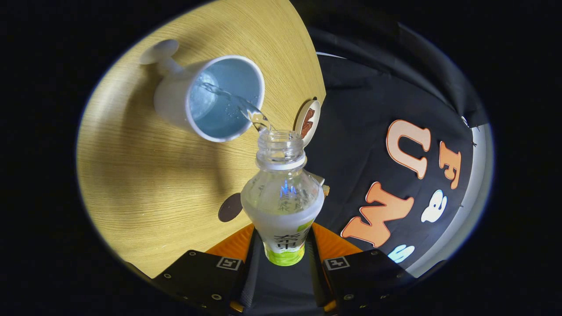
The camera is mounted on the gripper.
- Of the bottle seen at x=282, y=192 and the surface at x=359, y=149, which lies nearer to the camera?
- the bottle seen at x=282, y=192
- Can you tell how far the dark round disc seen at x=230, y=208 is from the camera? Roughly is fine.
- 381 mm
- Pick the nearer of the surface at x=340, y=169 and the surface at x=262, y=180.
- the surface at x=262, y=180
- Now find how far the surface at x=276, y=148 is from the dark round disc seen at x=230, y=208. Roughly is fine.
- 373 mm
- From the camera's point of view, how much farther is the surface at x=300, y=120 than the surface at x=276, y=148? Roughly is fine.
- 353 mm
